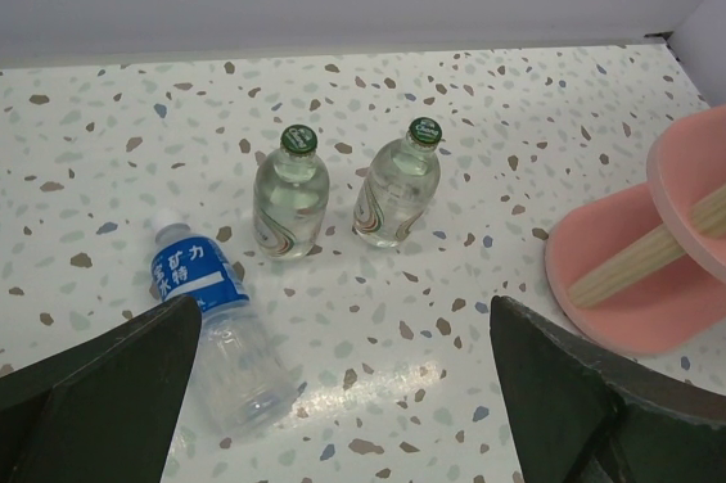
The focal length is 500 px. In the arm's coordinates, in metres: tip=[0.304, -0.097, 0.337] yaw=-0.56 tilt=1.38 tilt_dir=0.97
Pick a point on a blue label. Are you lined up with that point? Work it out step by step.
Blue label: pixel (192, 265)
Where the gripper would land, going straight down: (282, 445)
Error right in the picture ≈ -0.088 m
Error up in the picture ≈ 0.130 m
Picture right, in the arm's axes = (cos(yaw), sin(yaw)) = (cos(-0.56), sin(-0.56)) = (0.847, -0.531)
Picture up, in the arm's axes = (-sin(yaw), cos(yaw)) = (0.531, 0.847)
Move = error right × picture right + error up × picture up = -0.088 × (0.847, -0.531) + 0.130 × (0.531, 0.847) = (-0.006, 0.157) m
Target = tip + move = (0.304, -0.097) + (-0.006, 0.157) = (0.298, 0.060) m
Length of the move = √((-0.006)² + 0.157²) = 0.157 m
Lined up (within 0.02 m)? 0.157 ≥ 0.02, so no
